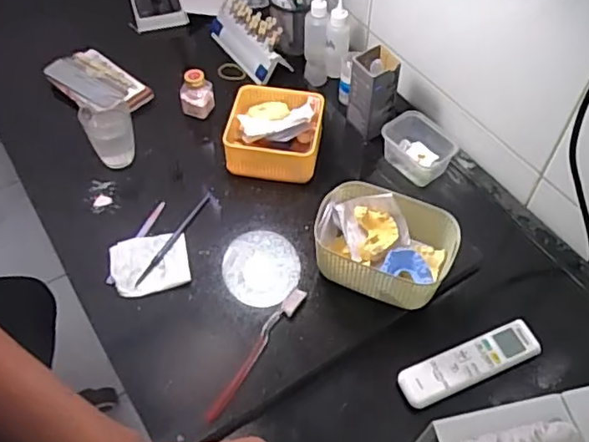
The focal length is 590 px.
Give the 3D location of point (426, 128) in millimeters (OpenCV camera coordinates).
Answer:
(207, -145, 913)

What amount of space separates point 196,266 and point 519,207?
48.3 cm

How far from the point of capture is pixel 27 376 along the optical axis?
16.13 inches

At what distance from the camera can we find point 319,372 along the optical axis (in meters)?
0.72

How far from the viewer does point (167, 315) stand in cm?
75.4

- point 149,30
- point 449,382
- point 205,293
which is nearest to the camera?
point 449,382

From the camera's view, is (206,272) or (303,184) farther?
(303,184)

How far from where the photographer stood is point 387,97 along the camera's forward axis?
0.91 meters

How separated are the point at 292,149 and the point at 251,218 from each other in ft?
0.40

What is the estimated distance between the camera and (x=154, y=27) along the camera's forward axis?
106.5 cm

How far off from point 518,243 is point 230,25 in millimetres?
613

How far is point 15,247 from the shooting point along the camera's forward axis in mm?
1775

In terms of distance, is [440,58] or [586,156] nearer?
[586,156]

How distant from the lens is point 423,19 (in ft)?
3.94

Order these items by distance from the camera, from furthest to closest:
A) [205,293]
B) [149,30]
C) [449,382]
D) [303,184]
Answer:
1. [149,30]
2. [303,184]
3. [205,293]
4. [449,382]

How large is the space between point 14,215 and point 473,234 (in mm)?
1347

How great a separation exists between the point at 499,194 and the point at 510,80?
0.49 m

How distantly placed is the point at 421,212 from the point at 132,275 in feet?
1.25

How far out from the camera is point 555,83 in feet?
4.08

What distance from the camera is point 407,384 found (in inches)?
27.32

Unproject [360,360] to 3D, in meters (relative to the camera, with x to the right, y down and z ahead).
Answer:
(0.080, 0.169, 0.718)

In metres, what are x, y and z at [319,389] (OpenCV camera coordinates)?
(0.031, 0.204, 0.721)

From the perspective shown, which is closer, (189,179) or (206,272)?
(206,272)
